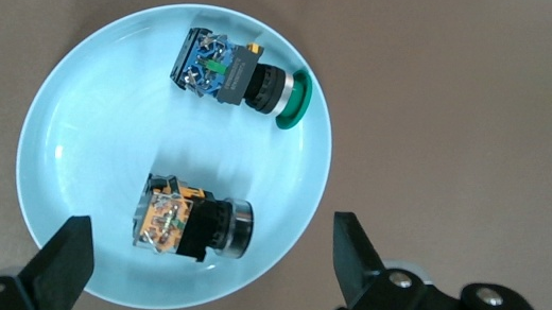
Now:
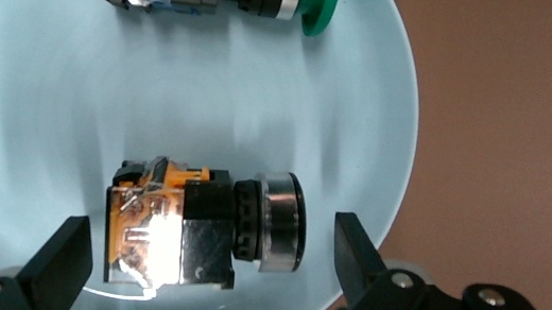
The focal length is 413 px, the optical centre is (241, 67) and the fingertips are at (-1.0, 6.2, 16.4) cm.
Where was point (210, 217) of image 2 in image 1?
[203, 219]
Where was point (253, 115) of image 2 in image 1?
[232, 162]
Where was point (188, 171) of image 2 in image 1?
[190, 188]
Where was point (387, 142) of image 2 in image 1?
[303, 196]
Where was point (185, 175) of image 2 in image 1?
[189, 191]
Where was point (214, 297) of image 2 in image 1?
[189, 265]
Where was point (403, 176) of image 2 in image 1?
[307, 217]
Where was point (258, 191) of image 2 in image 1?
[229, 209]
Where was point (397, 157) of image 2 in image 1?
[306, 206]
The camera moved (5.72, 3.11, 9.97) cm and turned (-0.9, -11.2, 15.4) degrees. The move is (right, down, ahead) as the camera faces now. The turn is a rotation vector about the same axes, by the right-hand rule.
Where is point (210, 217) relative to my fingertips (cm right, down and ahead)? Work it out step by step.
Match in image 1: (203, 219)
Lens distortion: small
Without the rotation = (203, 219) rotated by (0.9, 11.2, -15.4) degrees = (324, 207)
Parallax in x = 324 - 210 = 114 px
Pixels from centre = 324 - 241 = 83 px
Depth = (focal length · move right - pixels from centre · move ahead) / parallax = (413 · 5.72 - 83 · 9.97) / 114 = (2362.36 - 827.51) / 114 = 1534.85 / 114 = 13.5 cm
Right of the camera = (x - centre x) · depth / focal length = (210 - 241) · 13.5 / 413 = -1.0 cm
Down from the camera = (y - centre y) · depth / focal length = (217 - 67) · 13.5 / 413 = 4.9 cm
Offset = (right, down, depth) - fingertips = (-1.0, 4.9, 13.5) - (-1.0, 6.2, 16.4) = (0.0, -1.3, -2.9) cm
Between the fingers? maybe
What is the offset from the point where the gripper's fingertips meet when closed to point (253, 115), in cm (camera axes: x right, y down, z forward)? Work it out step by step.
Match in image 1: (232, 162)
Lens distortion: small
Without the rotation = (232, 162) rotated by (0.9, 11.2, -15.4) degrees = (338, 145)
Parallax in x = 338 - 253 = 85 px
Pixels from centre = 338 - 241 = 97 px
Depth = (focal length · move right - pixels from centre · move ahead) / parallax = (413 · 5.72 - 97 · 9.97) / 85 = (2362.36 - 967.09) / 85 = 1395.27 / 85 = 16.4 cm
Right of the camera = (x - centre x) · depth / focal length = (253 - 241) · 16.4 / 413 = 0.5 cm
Down from the camera = (y - centre y) · depth / focal length = (115 - 67) · 16.4 / 413 = 1.9 cm
Offset = (right, down, depth) - fingertips = (0.5, 1.9, 16.4) - (-1.0, 6.2, 16.4) = (1.5, -4.3, 0.0) cm
Between the fingers? no
